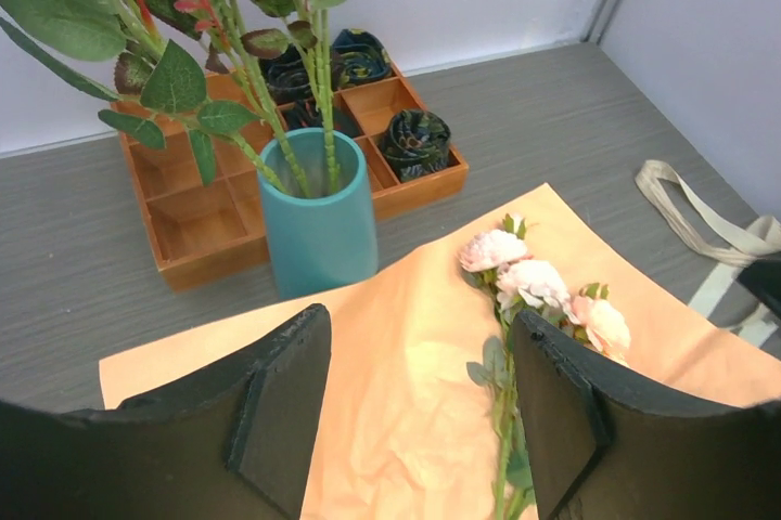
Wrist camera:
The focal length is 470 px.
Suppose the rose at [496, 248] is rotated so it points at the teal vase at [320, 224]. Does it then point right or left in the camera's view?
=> Left
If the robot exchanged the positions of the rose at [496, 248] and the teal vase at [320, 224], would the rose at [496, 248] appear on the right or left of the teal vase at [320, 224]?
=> Left
